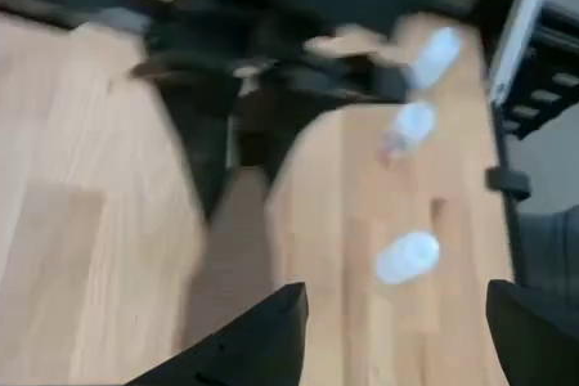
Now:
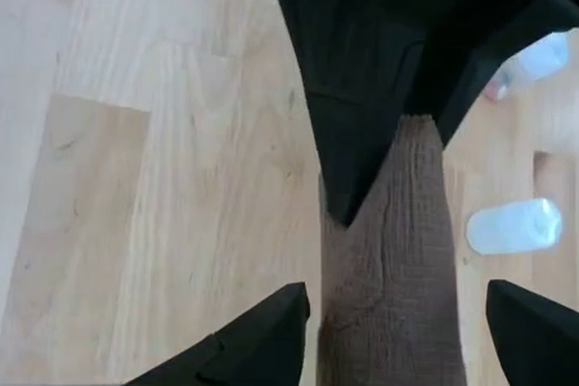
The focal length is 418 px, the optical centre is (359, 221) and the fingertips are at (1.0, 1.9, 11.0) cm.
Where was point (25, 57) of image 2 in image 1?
[9, 158]
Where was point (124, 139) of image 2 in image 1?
[83, 215]
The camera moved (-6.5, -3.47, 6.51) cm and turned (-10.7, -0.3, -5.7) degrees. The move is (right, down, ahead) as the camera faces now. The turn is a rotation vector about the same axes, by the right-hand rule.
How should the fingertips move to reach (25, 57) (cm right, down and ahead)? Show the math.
Same point in image 1: (9, 158)
Lens distortion: small, but the shift is too small to rely on once the turn is undone
Depth ≈ 21.9 cm
Right of the camera ≈ -17.8 cm
Down from the camera ≈ -8.7 cm
From the fingertips = (right, down, depth) - fingertips = (-17.8, -8.7, 21.9) - (1.0, 1.9, 11.0) = (-18.8, -10.6, 10.9) cm
Would the fingertips close on that exact spot? no
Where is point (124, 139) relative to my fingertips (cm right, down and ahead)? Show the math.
Same point in image 1: (83, 215)
Lens distortion: small
With the camera's turn undone = (83, 215) rotated by (10.7, 0.3, 5.7) degrees = (85, 108)
Disparity in x = 85 - 124 = -39 px
Pixels from centre = 85 - 359 = -274 px
Depth = (focal length * move right - pixels from centre * move ahead) / disparity = (418 * (-6.5) - (-274) * 6.51) / (-39) = (-2717 - (-1783.74)) / (-39) = -933.26 / (-39) = 23.9 cm
Right of the camera ≈ -13.6 cm
Down from the camera ≈ -4.8 cm
From the fingertips = (right, down, depth) - fingertips = (-13.6, -4.8, 23.9) - (1.0, 1.9, 11.0) = (-14.6, -6.7, 12.9) cm
Would the fingertips close on that exact spot? no
